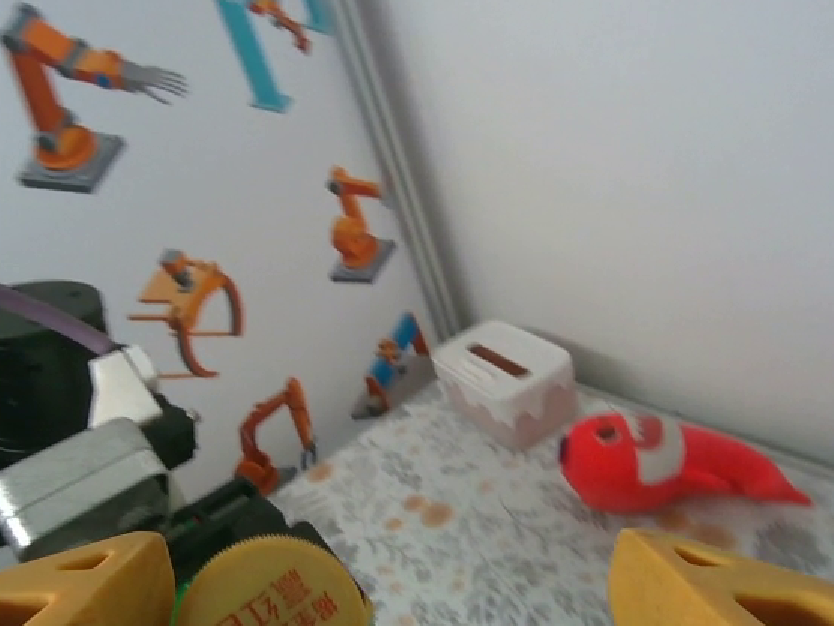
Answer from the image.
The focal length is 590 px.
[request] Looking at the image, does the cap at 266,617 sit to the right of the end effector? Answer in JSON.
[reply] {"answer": false}
